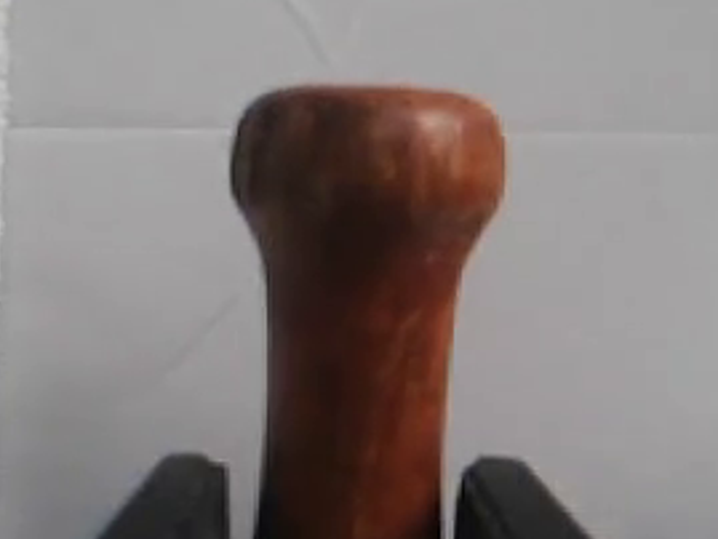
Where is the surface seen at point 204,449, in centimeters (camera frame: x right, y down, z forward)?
(-5.5, 6.4, 46.3)

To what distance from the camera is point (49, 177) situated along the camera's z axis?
453 millimetres

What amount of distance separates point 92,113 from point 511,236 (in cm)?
14.8

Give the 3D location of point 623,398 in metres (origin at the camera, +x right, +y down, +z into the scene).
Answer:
(0.086, 0.042, 0.432)

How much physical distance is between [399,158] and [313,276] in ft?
0.040

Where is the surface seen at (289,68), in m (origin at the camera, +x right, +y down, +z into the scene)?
(-0.023, -0.066, 0.430)

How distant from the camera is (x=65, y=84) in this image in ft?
1.461

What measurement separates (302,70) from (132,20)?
2.39 inches

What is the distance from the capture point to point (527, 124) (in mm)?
419

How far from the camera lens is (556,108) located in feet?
1.364

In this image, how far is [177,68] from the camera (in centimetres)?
43.7

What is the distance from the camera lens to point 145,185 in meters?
0.448

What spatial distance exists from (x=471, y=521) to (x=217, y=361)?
35.4 centimetres

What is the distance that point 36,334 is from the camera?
0.466 meters

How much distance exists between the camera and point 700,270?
1.371 ft

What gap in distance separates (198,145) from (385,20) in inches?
2.99

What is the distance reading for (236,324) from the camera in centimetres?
45.2

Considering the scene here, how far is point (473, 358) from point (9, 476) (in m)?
0.176
